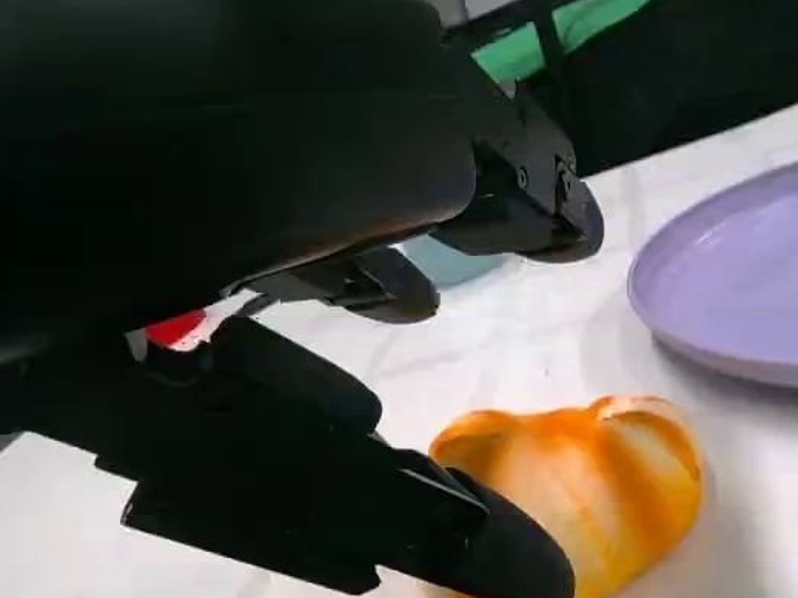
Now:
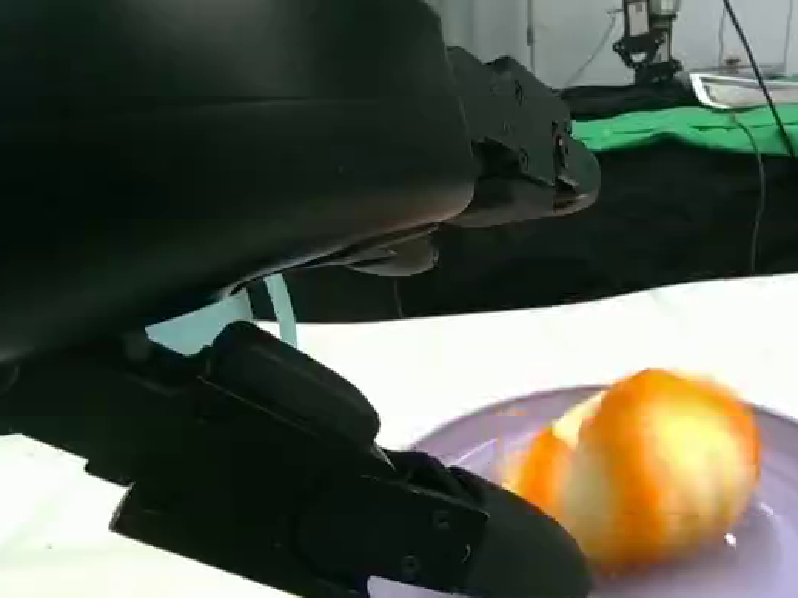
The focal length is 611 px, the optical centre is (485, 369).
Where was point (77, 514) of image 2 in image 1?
[413, 347]
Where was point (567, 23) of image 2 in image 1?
out of view
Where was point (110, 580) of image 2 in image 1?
[458, 374]
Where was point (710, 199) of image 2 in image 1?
out of view
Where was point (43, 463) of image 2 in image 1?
[370, 327]
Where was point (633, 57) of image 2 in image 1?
out of view
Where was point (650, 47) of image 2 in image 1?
out of view
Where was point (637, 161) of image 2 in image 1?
out of view
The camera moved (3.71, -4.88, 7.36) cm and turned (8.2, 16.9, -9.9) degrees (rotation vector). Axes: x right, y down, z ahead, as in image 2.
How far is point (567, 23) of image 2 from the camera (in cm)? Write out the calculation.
In image 1: out of view, so can't triangulate
Depth by eye ≈ 179.5 cm
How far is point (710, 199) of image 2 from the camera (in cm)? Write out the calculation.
In image 1: out of view, so can't triangulate
Depth by eye ≈ 72.1 cm
